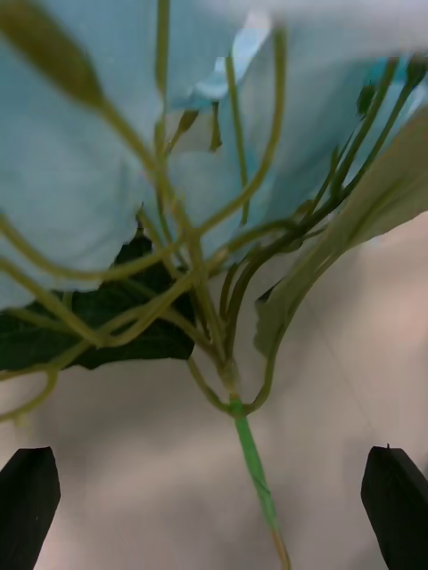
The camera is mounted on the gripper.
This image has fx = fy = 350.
**What's the distance between the surface at (337, 474) and the surface at (145, 494)?
(A) 0.07 m
(B) 0.14 m**
(A) 0.07 m

**Estimate the distance from the camera to the surface at (274, 368).
(A) 0.13 m
(B) 0.22 m**
(A) 0.13 m

**What's the straight distance from the surface at (152, 320) over to the surface at (271, 340)?
(A) 0.13 m
(B) 0.04 m
(C) 0.07 m**
(B) 0.04 m

**Find the depth of the surface at (345, 421).
(A) 0.13 m
(B) 0.27 m
(C) 0.06 m**
(A) 0.13 m

**The surface at (337, 474) — depth?
(A) 0.13 m
(B) 0.22 m
(C) 0.07 m
(D) 0.39 m**
(A) 0.13 m

**Camera-to-surface at (271, 340) range?
(A) 0.13 m
(B) 0.24 m**
(A) 0.13 m

**How far from the camera would you say the surface at (88, 378) is?
(A) 0.11 m
(B) 0.06 m**
(A) 0.11 m

